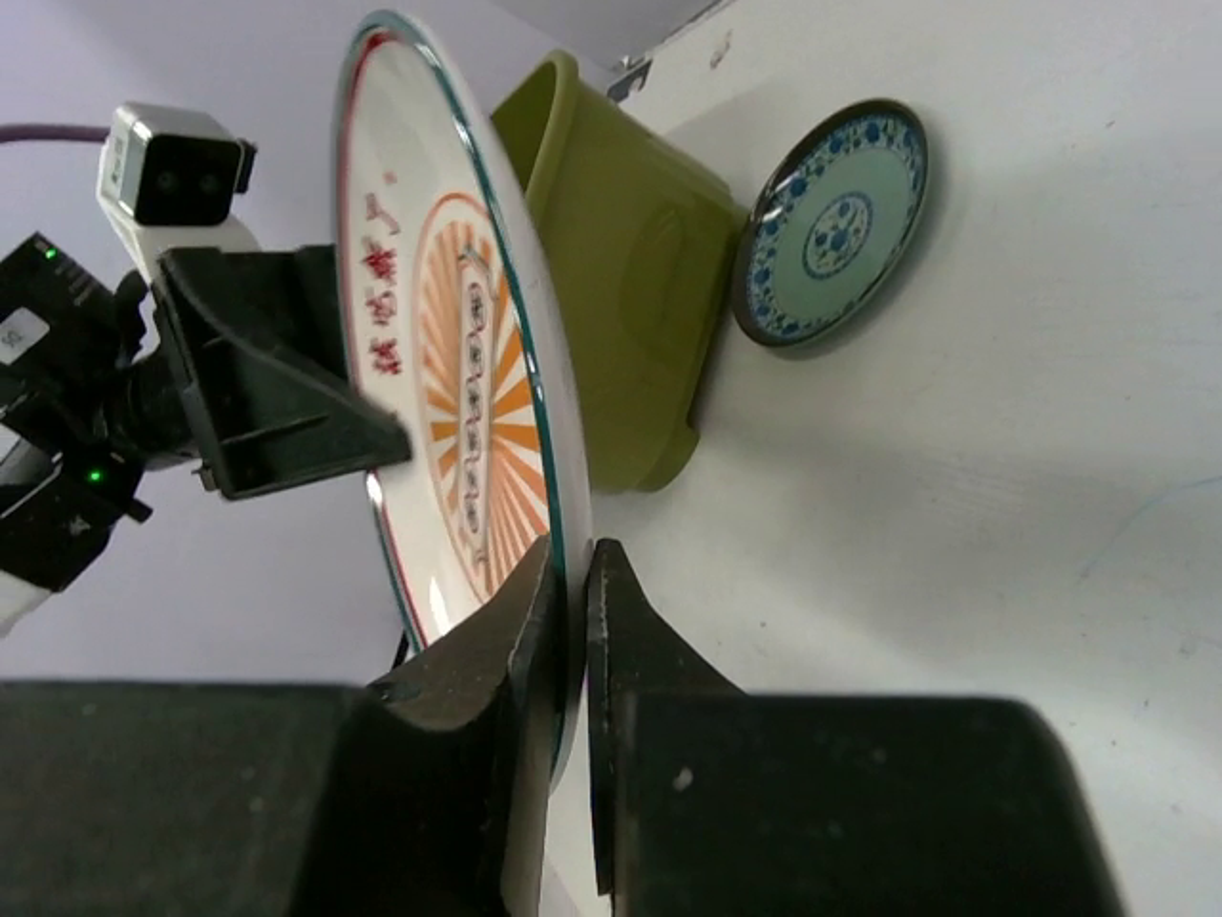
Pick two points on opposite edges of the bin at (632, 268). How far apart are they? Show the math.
Real span ≈ 22.7 cm
Opposite edges: (599, 94), (696, 446)
Span in the image = √((696 - 599)² + (446 - 94)²) = 365 px
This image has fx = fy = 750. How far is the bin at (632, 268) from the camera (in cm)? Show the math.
Depth = focal length · real span / span in the image = 750 · 22.7 / 365 = 46.6 cm
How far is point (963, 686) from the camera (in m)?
0.30
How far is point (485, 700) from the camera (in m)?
0.07
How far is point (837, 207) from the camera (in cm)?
44.5
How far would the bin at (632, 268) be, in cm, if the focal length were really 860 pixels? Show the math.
Depth = focal length · real span / span in the image = 860 · 22.7 / 365 = 53.5 cm
